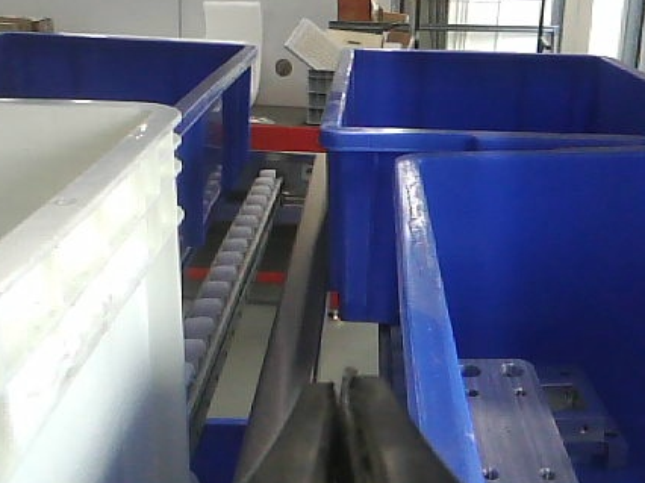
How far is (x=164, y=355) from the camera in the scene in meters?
0.373

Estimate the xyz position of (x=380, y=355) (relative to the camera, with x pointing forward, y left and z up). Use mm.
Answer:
(600, -47, -91)

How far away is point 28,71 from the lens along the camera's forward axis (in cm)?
101.5

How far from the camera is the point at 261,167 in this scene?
1035mm

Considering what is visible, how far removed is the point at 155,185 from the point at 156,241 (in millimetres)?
25

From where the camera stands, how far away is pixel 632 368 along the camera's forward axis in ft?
1.798

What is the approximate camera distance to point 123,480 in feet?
1.071

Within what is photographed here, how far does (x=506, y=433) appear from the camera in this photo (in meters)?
0.423

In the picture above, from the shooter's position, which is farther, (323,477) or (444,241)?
(444,241)

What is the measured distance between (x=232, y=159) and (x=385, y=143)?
1.392ft

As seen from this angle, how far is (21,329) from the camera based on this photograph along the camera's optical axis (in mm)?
198

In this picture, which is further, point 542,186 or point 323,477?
point 542,186

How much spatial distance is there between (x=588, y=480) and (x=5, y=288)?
357mm

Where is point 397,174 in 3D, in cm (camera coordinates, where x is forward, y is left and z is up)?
(48.5, -4.9, 4.3)

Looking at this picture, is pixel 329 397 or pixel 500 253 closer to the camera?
pixel 329 397

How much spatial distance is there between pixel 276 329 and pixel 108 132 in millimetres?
279

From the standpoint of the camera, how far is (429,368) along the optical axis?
10.00 inches
